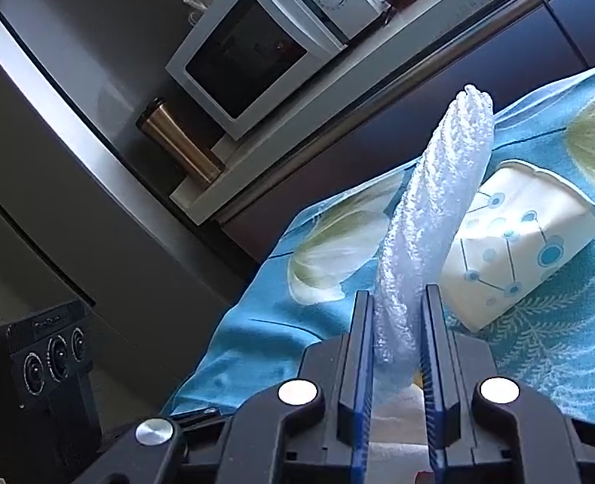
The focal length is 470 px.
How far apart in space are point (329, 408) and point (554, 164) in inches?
9.08

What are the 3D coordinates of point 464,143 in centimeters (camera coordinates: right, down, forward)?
(5.3, -3.2, 14.0)

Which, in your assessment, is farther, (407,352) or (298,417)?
(407,352)

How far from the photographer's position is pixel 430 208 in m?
0.131

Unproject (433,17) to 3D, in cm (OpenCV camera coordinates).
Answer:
(16.2, -27.9, 51.1)

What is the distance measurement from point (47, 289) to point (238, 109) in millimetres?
843

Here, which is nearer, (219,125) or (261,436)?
(261,436)

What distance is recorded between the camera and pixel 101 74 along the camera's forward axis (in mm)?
909

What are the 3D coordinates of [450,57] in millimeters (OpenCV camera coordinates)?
(190, -235, 535)

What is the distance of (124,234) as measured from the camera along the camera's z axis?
0.909 m

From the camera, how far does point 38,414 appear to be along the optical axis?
160 millimetres

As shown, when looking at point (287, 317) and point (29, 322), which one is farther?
point (287, 317)

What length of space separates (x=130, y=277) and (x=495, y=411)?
40.66 inches

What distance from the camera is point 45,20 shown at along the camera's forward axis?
84.1 centimetres

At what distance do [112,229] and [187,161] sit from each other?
0.217 m

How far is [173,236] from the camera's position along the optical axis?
90.5cm

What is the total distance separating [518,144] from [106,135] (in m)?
0.819

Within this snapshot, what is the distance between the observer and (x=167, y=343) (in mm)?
1171

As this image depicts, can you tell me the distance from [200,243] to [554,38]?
74.2 centimetres

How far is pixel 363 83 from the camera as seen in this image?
0.610 m

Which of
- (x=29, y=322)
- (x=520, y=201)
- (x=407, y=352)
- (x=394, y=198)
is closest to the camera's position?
(x=407, y=352)

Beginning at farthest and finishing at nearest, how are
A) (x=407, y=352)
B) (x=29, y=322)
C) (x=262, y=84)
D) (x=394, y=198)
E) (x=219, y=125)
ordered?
(x=219, y=125), (x=262, y=84), (x=394, y=198), (x=29, y=322), (x=407, y=352)

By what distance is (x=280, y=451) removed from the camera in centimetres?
6.9
